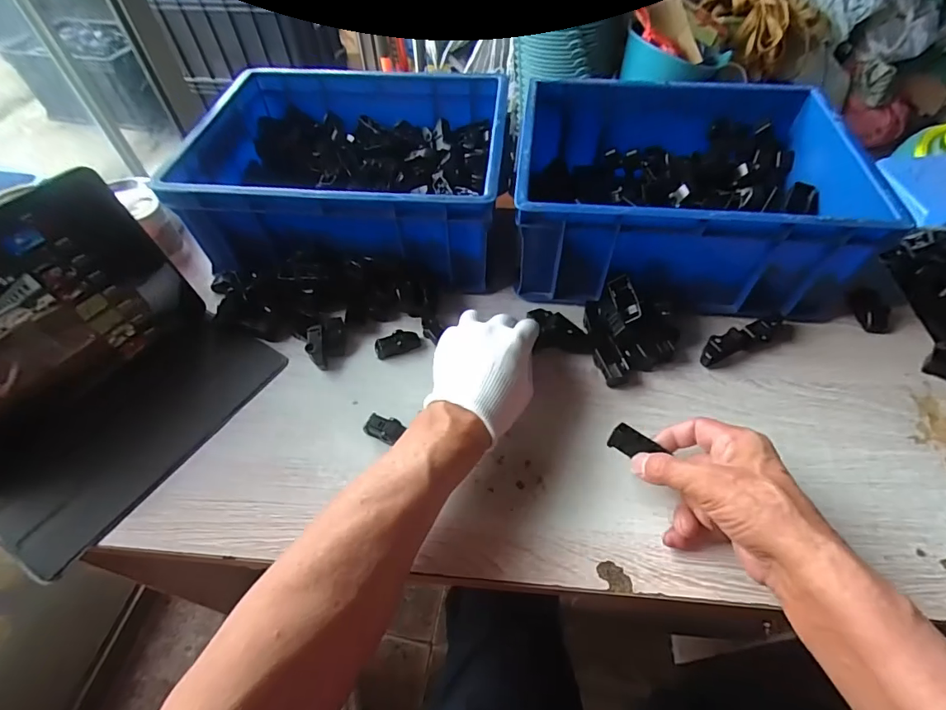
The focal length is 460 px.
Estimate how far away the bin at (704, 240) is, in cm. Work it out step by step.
Edge pixels: (513, 195), (908, 212)
Real size ~ 44.8 cm
Size in the image = sqrt((908 - 513)**2 + (212 - 195)**2) = 395 px
Distance from the camera = focal length * real size / size in the image = 460 * 44.8 / 395 = 52.2 cm
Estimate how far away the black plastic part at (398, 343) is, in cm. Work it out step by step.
Edge pixels: (375, 352), (418, 335)
Real size ~ 4.8 cm
Size in the image = sqrt((418 - 375)**2 + (352 - 335)**2) = 46 px
Distance from the camera = focal length * real size / size in the image = 460 * 4.8 / 46 = 48.0 cm
